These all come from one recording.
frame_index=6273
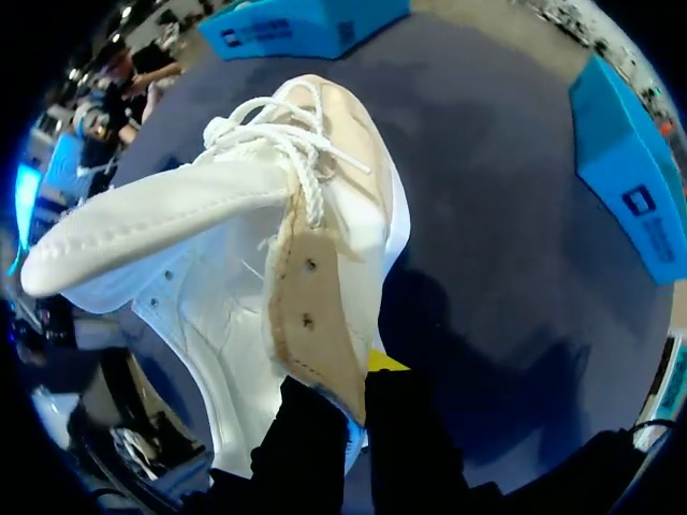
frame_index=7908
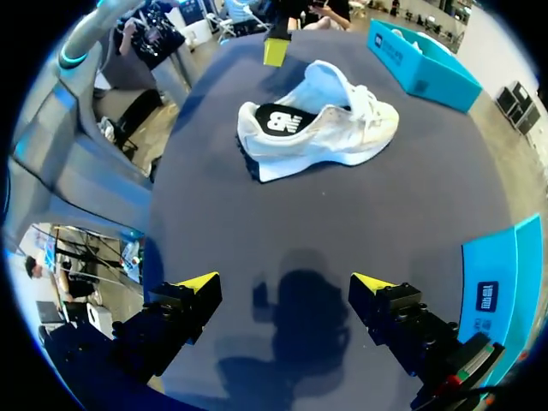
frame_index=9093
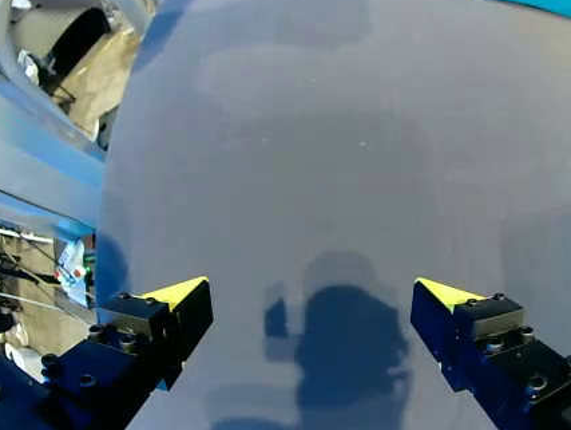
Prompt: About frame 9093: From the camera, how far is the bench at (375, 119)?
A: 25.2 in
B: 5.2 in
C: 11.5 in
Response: C: 11.5 in

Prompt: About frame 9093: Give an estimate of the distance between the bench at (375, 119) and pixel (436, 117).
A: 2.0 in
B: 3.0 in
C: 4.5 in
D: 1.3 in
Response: B: 3.0 in

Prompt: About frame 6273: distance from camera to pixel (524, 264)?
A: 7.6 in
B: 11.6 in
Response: A: 7.6 in

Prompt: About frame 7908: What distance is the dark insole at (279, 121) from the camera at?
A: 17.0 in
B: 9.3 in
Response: B: 9.3 in

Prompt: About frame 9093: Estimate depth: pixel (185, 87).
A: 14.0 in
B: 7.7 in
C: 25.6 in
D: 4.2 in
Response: A: 14.0 in

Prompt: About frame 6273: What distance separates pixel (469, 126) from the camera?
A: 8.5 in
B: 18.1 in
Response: A: 8.5 in

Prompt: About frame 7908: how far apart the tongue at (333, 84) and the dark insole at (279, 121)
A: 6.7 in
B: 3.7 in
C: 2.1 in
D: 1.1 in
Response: B: 3.7 in

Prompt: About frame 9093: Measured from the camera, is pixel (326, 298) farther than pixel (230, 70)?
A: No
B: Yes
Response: A: No

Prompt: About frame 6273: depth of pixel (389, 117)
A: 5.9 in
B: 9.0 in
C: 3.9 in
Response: B: 9.0 in

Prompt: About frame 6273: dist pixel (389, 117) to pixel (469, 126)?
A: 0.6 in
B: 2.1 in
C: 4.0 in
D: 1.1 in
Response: C: 4.0 in

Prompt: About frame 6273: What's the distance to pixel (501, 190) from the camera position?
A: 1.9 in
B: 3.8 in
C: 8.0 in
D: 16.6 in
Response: C: 8.0 in

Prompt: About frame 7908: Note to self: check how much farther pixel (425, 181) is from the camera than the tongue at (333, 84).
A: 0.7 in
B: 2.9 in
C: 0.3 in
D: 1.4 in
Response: B: 2.9 in

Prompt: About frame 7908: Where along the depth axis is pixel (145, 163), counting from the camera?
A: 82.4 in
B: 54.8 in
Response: B: 54.8 in

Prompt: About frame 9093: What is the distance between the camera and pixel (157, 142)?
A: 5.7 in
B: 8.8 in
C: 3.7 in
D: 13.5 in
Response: D: 13.5 in

